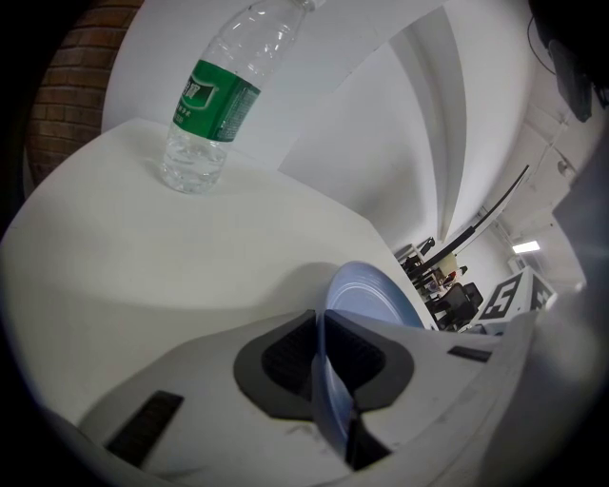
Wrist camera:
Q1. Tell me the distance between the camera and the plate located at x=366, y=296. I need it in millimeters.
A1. 192 mm

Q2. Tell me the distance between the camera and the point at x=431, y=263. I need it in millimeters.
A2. 642 mm

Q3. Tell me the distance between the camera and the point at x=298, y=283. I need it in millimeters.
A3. 166 mm

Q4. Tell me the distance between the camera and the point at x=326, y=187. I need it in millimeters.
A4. 665 mm

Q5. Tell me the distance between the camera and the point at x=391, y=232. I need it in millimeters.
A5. 1421 mm

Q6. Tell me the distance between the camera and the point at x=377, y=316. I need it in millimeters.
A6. 181 mm

